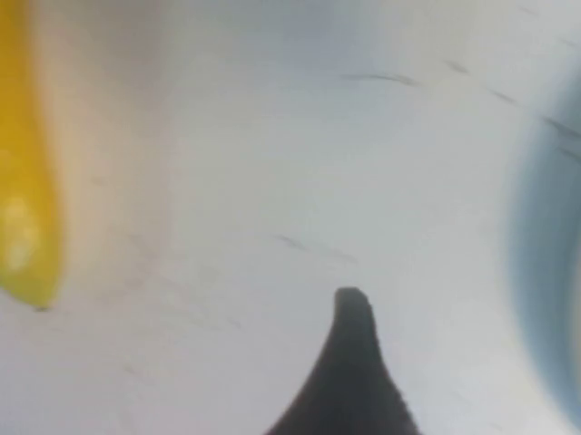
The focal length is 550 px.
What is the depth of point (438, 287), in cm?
21.5
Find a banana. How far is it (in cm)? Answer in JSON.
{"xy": [23, 190], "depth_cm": 19.1}
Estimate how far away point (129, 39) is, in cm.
19.9
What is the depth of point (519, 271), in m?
0.21
